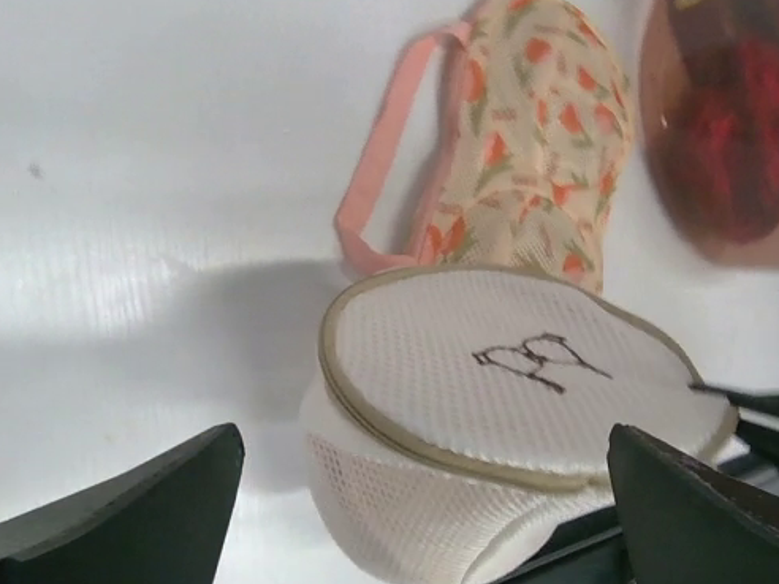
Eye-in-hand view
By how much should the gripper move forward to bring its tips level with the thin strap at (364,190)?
roughly 25.8 centimeters
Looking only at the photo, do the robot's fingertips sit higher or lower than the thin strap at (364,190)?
lower
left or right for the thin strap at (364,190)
left
